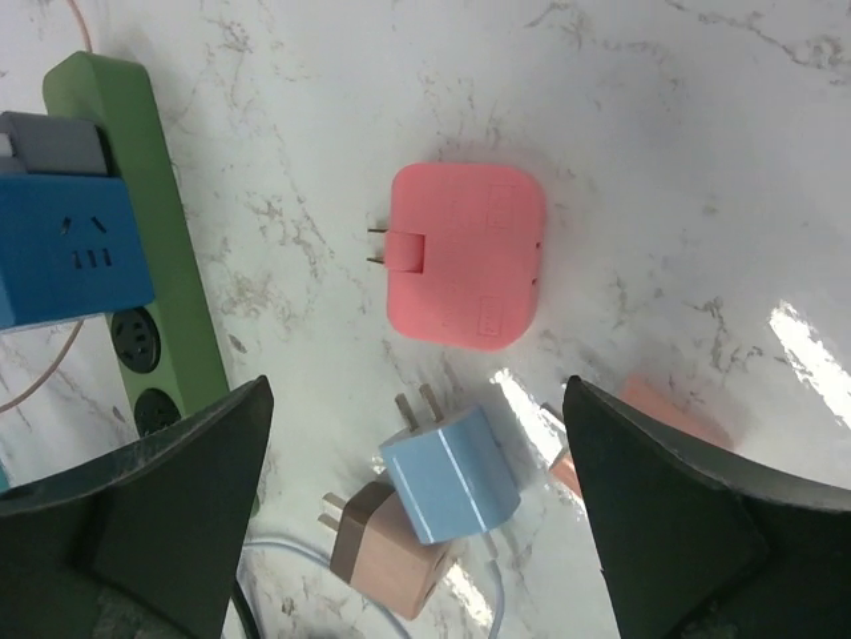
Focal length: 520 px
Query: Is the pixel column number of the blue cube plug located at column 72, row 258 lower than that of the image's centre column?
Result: yes
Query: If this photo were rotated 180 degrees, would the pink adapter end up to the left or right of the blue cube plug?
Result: left
